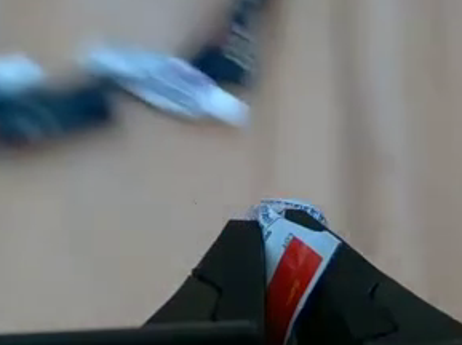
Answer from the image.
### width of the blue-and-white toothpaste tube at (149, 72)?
3.3 centimeters

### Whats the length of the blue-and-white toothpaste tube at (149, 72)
10.5 centimeters

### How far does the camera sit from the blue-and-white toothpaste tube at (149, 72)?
31.6 centimeters

